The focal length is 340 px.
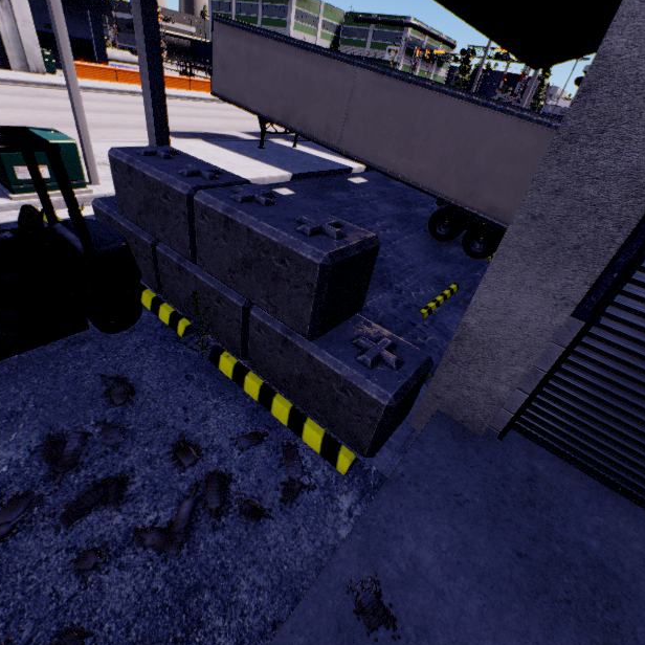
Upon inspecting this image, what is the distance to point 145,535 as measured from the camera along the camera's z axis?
103 inches

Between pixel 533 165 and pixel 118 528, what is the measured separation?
11.4m

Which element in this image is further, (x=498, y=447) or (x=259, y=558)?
(x=498, y=447)

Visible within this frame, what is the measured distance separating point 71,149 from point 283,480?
8.17 meters

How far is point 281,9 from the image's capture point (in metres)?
63.7

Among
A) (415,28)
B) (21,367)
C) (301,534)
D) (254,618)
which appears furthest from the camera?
(415,28)

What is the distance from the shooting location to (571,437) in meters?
3.31

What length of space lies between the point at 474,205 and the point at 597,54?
9079mm

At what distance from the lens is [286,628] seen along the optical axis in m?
2.04

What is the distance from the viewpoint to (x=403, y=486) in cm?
292

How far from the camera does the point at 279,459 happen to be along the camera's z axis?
3.34 m

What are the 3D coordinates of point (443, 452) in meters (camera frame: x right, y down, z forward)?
(1.17, 1.27, 3.27)

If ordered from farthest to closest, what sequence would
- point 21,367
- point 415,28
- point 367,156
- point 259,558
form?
point 415,28, point 367,156, point 21,367, point 259,558

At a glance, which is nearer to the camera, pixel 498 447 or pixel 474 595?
pixel 474 595

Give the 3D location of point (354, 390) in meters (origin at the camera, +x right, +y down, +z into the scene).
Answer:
(0.31, 0.66, 3.26)

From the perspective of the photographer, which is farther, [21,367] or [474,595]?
[21,367]

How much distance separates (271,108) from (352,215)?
6208 millimetres

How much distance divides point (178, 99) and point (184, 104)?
2243mm

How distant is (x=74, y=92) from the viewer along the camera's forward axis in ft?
23.1

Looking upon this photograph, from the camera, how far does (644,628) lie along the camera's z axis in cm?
236

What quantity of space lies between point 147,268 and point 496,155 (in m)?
9.59

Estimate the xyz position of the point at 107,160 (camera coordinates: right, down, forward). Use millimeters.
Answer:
(-6379, -4786, 9875)

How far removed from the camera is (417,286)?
8.65 meters
